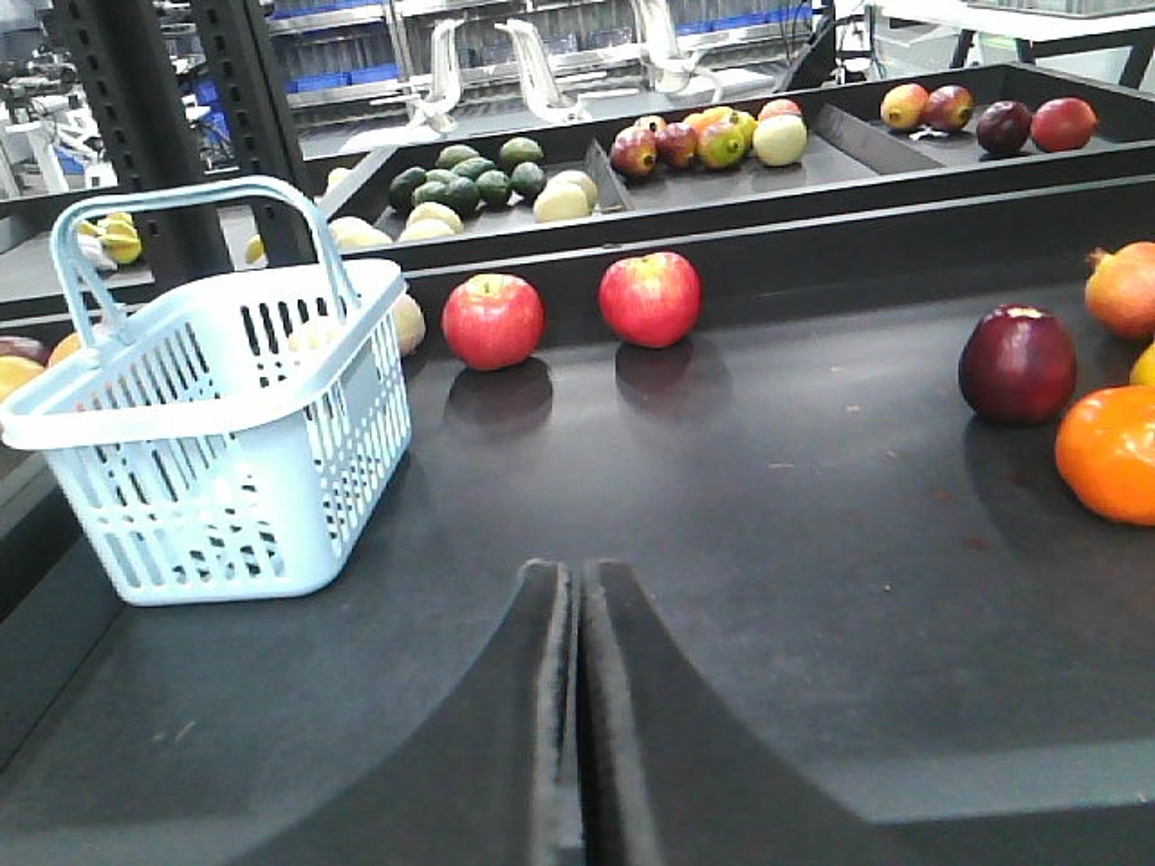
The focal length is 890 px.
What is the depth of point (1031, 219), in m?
0.937
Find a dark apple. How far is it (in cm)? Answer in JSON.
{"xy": [1016, 363], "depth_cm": 62.6}
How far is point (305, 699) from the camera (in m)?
0.503
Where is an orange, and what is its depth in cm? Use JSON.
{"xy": [1110, 451], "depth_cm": 52.2}
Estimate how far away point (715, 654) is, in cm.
48.9
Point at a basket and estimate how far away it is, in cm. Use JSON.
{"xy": [217, 433], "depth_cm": 50.5}
